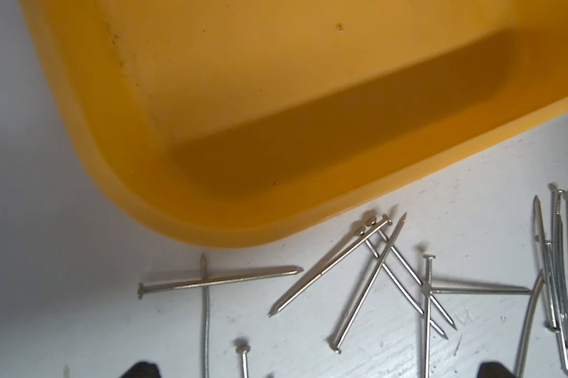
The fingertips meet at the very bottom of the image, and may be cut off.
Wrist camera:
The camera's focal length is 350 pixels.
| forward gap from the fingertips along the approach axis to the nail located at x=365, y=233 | 8.8 centimeters |
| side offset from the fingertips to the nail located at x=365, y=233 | Right: 2.2 centimeters |
